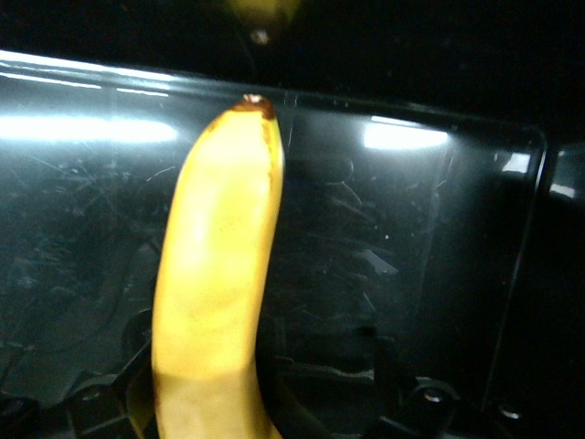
What offset, measured in the gripper's frame, separates the fingertips from the banana at (228, 191)? No need to be exact. Use a full sentence. Answer: My fingers reach the banana at (228, 191) once I move 0.01 meters to the left, 0.08 meters up and 0.05 meters back.
